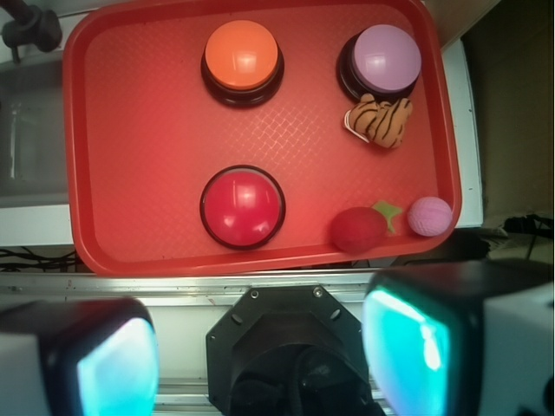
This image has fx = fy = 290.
> Width of the red ball at [357, 230] please. (Unit: centimeters)
5.6 cm
> Estimate the distance from the camera to the red ball at [357, 230]. (Unit: centimeters)
27.2 cm
> Depth reading at the tray at [139, 131]? (Unit: centimeters)
31.0 cm
